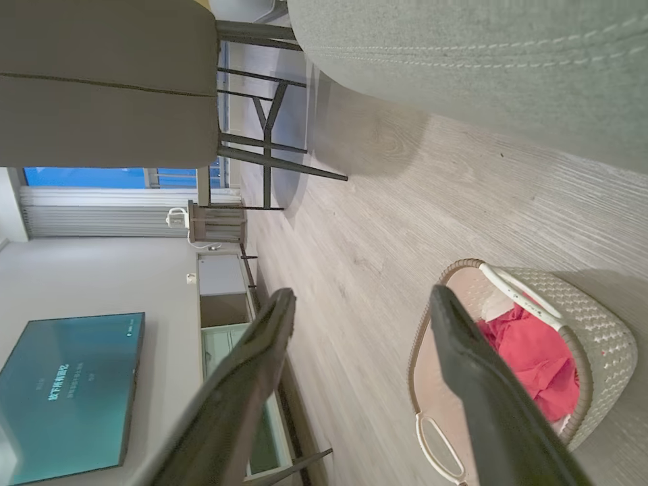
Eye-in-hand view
Question: Work out whether the point at <163, 298> or the point at <399, 289> is the more distant one. Tell me briefly.
Answer: My answer is the point at <163, 298>.

Question: Next: the basket at <603, 325> or the point at <341, 234>, which is closer to the camera? Tell me briefly.
Answer: Closer: the basket at <603, 325>

Question: Less than 30 inches between the lens and the point at <435, 461>?
Answer: Yes

Question: I want to know how far the point at <146, 426> is from the camera. No need to be exact. Tell me briefly.
Answer: About 73 inches from the camera.

Question: What's the distance to the point at <281, 227> from the camera position? No need to be exact. Tell me briefly.
Answer: Looks like 78 inches.

Question: the point at <380, 90> further than 20 inches from cam
Answer: No

